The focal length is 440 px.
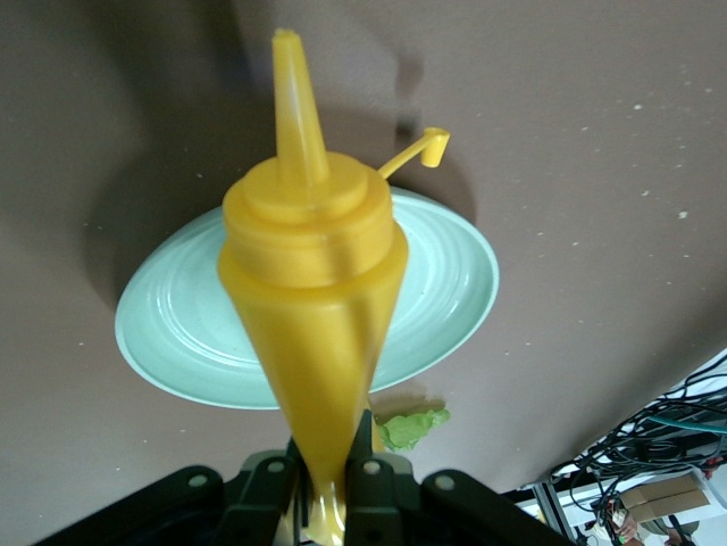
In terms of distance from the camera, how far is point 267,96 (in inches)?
6.27

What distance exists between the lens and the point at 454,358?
1.229ft

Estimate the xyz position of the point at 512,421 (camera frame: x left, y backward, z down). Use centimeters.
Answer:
(-18.9, -56.4, 18.9)

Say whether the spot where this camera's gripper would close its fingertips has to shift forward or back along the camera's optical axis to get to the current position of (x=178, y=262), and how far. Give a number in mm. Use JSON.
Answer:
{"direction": "forward", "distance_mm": 34}

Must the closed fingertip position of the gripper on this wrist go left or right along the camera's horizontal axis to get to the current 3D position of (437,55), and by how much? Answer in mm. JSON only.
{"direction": "right", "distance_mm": 38}

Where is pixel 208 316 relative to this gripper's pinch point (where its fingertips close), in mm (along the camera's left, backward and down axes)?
(76, -79, -37)

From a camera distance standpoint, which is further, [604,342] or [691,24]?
[604,342]

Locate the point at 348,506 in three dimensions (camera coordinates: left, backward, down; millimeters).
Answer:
(4, -97, 51)

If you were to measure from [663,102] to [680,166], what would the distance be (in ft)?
0.190

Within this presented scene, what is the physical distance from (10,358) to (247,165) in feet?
0.605

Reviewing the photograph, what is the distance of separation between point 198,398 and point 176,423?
0.100 m

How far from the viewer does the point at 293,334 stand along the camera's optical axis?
0.090m

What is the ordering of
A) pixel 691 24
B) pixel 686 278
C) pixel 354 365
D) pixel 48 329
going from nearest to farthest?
pixel 354 365 → pixel 691 24 → pixel 48 329 → pixel 686 278

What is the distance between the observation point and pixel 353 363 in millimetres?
98

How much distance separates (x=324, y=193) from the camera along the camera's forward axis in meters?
0.084

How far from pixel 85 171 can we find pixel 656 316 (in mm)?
454

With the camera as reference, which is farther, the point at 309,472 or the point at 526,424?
the point at 526,424

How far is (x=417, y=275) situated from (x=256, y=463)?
0.526 ft

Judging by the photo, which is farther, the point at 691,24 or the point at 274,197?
the point at 691,24

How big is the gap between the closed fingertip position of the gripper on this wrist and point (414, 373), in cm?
15.4

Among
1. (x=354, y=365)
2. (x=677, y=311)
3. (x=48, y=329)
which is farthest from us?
(x=677, y=311)

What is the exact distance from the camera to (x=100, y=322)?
234mm

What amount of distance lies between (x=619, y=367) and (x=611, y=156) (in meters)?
0.360

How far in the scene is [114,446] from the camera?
13.94 inches

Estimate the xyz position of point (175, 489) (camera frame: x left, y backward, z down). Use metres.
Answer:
(0.046, -0.106, 0.052)

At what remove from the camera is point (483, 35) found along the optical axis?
0.530 ft

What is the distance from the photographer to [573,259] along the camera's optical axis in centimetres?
29.7
